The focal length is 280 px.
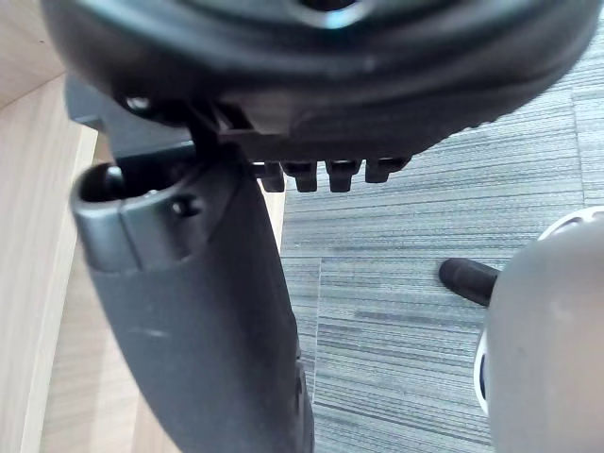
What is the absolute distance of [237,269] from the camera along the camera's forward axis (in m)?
0.060

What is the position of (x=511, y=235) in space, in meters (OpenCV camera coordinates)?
(0.383, 0.013, 0.536)

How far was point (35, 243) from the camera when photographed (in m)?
0.330

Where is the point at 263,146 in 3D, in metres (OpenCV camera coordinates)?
(-0.011, -0.020, 0.070)

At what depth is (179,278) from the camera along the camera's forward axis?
5.3 cm

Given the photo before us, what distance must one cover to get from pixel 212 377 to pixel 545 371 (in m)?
0.097

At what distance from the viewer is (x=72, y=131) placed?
0.345 metres

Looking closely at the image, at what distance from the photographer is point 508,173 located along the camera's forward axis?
56.0 cm

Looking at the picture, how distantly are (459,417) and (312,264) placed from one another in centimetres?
40.9

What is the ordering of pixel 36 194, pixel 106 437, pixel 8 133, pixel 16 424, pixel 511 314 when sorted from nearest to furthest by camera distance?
pixel 511 314 < pixel 16 424 < pixel 36 194 < pixel 8 133 < pixel 106 437

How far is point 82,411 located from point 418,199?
86.9 centimetres

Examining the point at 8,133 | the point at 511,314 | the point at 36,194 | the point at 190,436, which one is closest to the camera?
the point at 190,436

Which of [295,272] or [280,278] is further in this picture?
[295,272]

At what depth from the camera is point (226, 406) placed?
63mm

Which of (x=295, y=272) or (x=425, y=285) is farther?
(x=295, y=272)

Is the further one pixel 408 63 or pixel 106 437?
pixel 106 437

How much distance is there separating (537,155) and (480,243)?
0.200m

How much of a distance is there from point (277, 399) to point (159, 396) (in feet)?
0.089

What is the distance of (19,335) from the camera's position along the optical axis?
0.308 meters

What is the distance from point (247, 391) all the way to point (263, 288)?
23 mm

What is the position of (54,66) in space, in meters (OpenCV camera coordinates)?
(-0.336, -0.215, 0.370)

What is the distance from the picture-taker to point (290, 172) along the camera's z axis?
104 millimetres

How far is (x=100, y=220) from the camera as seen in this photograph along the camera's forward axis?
47 millimetres
